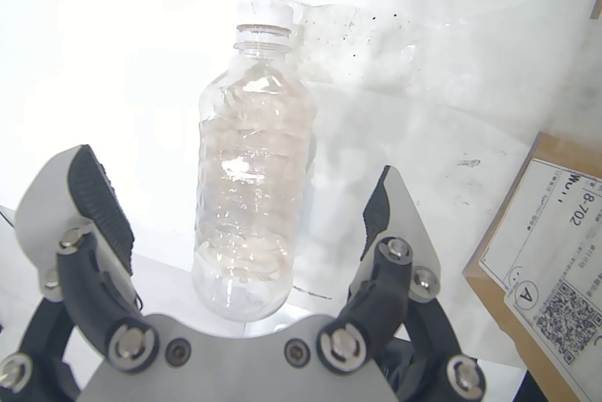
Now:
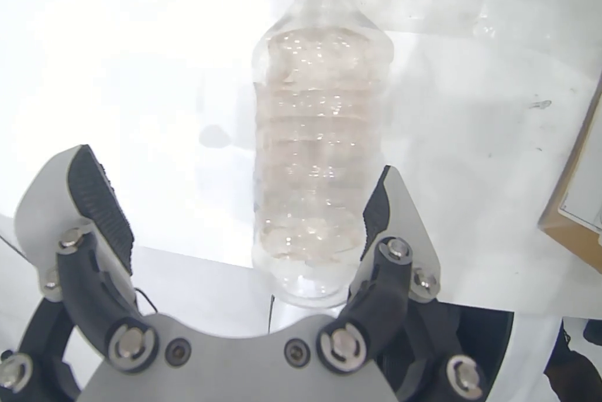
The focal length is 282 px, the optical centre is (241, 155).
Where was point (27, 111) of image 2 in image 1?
[21, 115]
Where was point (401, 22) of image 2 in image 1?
[341, 78]
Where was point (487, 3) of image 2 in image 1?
[421, 67]
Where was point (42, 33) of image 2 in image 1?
[38, 51]
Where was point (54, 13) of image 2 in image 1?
[49, 36]
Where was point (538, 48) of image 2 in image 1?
[469, 112]
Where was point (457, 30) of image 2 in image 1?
[391, 90]
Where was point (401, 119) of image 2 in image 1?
[337, 162]
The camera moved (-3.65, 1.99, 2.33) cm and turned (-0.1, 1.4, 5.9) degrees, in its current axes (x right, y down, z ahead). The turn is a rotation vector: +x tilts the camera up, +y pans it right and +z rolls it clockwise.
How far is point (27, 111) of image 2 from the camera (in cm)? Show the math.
Match in image 1: (21, 115)
Lens distortion: too large to triangulate
Depth by eye: about 21.2 cm
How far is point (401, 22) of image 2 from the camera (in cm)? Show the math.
Match in image 1: (341, 78)
Lens distortion: small
Corrected for the turn = (341, 78) rotated by (0.1, -1.4, -5.9) degrees = (325, 69)
Shift in x = 325 - 401 = -76 px
Pixels from centre = 325 - 241 = 84 px
Depth = (focal length * move right - pixels from centre * move ahead) / shift = (282 * (-3.65) - 84 * 2.33) / (-76) = (-1029.3 - 195.72) / (-76) = -1225.02 / (-76) = 16.1 cm
